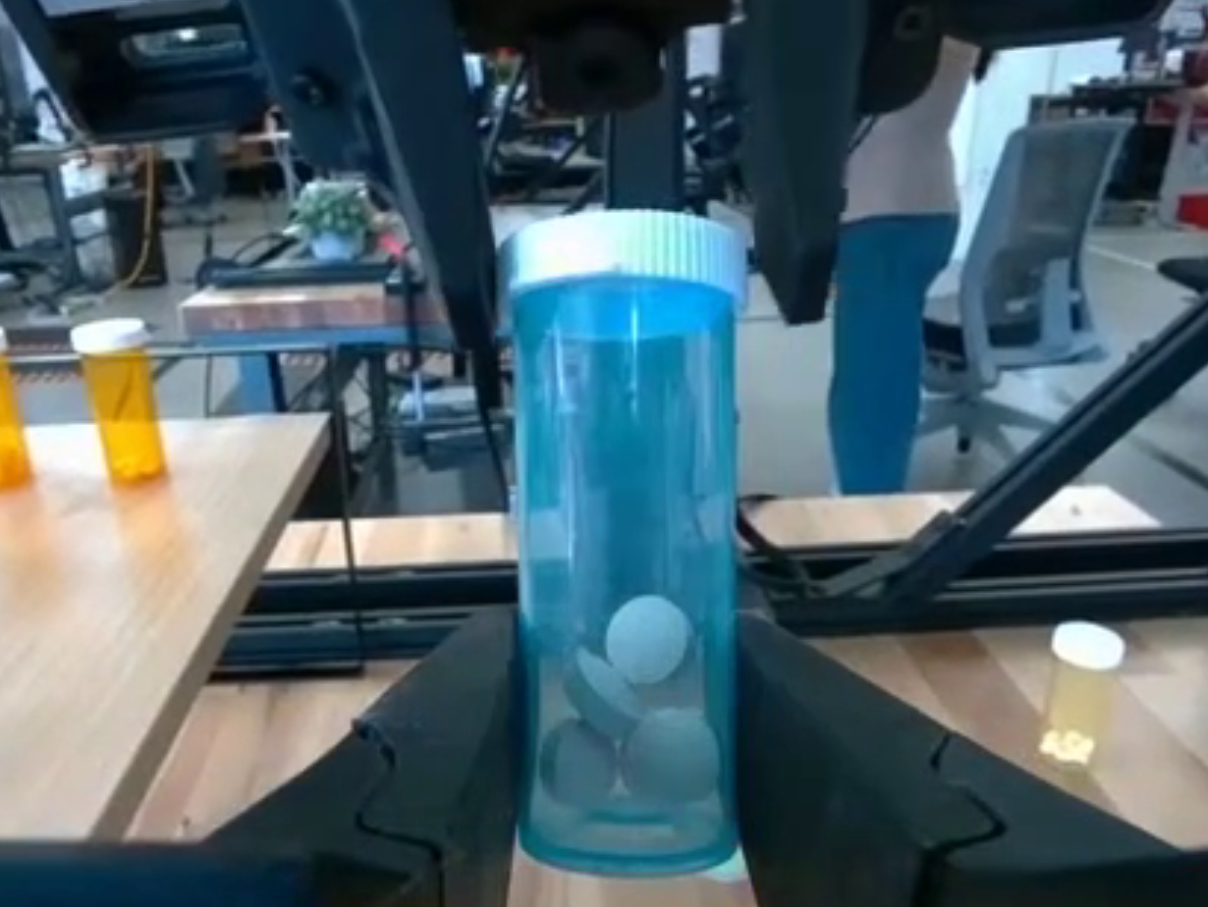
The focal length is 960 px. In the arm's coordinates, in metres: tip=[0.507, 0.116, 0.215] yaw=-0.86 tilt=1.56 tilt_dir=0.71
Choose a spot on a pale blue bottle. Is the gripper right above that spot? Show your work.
Pale blue bottle: at (623, 546)
Going straight down, the gripper lands at: (636, 656)
Gap right in the picture ≈ -0.002 m
Gap up in the picture ≈ -0.014 m (as if seen from straight overhead; perspective puts the point's pixel above the landing spot)
Picture right, in the arm's axes = (cos(yaw), sin(yaw)) = (cos(-0.86), sin(-0.86)) = (0.652, -0.758)
Picture up, in the arm's axes = (-sin(yaw), cos(yaw)) = (0.758, 0.652)
Move = gap right × picture right + gap up × picture up = -0.002 × (0.652, -0.758) + (-0.014) × (0.758, 0.652) = (-0.012, -0.008) m
Target = tip + move = (0.507, 0.116) + (-0.012, -0.008) = (0.495, 0.108) m
Distance to move = √((-0.012)² + (-0.008)²) = 0.014 m
Lined up (within 0.02 m)? 0.014 < 0.02, so yes
